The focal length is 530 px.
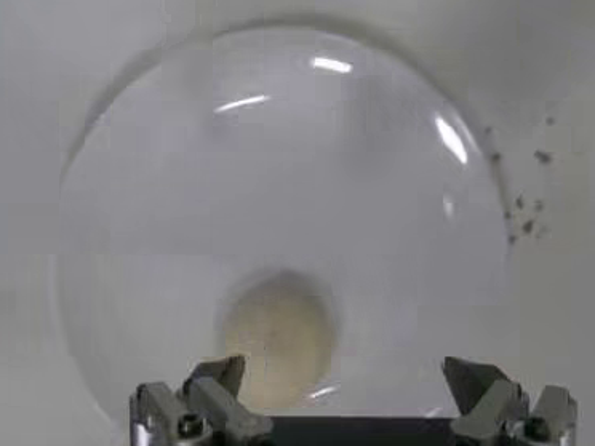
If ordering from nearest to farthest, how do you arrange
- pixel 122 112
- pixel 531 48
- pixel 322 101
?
1. pixel 122 112
2. pixel 322 101
3. pixel 531 48

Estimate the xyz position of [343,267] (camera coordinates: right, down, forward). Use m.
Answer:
(0.034, 0.033, 0.384)

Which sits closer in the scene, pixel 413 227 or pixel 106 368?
pixel 106 368

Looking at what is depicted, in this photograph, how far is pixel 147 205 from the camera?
0.361 meters

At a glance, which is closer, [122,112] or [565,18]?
[122,112]

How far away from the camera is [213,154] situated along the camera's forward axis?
0.367m

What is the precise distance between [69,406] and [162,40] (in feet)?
0.862

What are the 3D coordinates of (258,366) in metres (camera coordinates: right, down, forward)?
(-0.026, 0.096, 0.348)

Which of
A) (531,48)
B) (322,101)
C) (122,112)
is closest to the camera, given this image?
(122,112)

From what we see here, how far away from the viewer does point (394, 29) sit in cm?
39.0

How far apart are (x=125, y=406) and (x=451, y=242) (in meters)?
0.256

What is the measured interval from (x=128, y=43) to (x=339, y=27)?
14.9cm

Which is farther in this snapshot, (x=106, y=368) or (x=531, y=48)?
(x=531, y=48)

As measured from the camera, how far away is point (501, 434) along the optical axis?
0.151m

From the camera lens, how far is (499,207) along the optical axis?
1.230 feet

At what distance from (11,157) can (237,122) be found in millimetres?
153

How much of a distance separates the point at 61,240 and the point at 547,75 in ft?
1.228

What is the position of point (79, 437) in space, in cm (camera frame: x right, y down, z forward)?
(-15.3, 15.0, 36.7)

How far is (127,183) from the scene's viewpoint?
0.354 m

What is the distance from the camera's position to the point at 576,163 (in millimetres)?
409

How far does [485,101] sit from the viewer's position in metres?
0.399

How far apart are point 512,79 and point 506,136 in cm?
4.5

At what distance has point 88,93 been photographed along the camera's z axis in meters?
0.367
